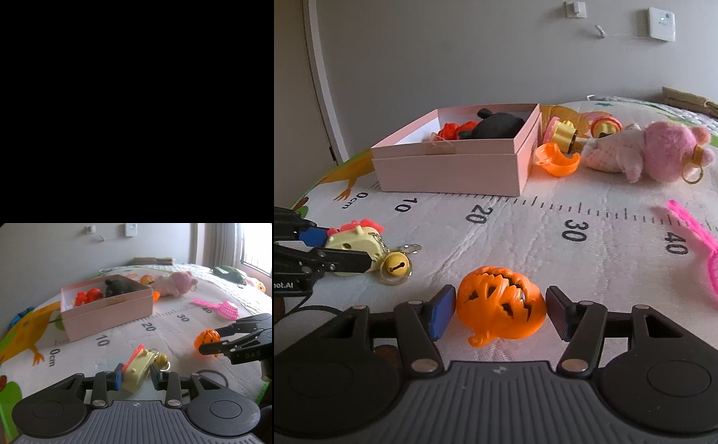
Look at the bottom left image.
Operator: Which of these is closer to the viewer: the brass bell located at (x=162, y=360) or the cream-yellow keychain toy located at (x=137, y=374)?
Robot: cream-yellow keychain toy
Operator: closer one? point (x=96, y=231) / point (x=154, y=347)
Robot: point (x=154, y=347)
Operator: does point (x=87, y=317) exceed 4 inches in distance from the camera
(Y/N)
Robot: Y
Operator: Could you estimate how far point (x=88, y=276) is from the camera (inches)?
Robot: 40.9
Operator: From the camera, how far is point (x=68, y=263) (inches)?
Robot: 34.1
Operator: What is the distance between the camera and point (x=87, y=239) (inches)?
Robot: 32.6
